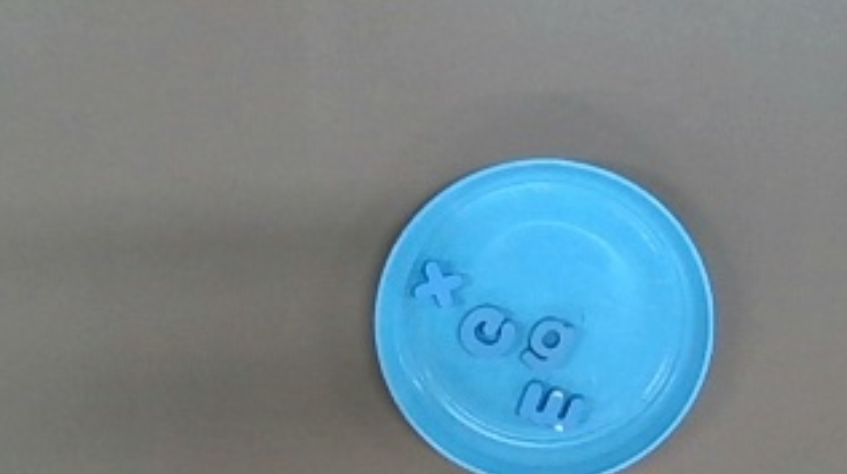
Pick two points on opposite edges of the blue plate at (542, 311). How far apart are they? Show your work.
True size ≈ 19.8 cm
Edges: (376, 324), (714, 324)
Size in pixels = 714 - 376 = 338 px
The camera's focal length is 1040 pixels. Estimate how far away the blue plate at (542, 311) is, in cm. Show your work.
Distance = focal length · true size / size in pixels = 1040 · 19.8 / 338 = 60.9 cm
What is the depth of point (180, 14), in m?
0.602
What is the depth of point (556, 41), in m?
0.600
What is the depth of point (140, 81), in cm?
61.0
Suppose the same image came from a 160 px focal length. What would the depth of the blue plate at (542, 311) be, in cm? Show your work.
Distance = focal length · true size / size in pixels = 160 · 19.8 / 338 = 9.4 cm
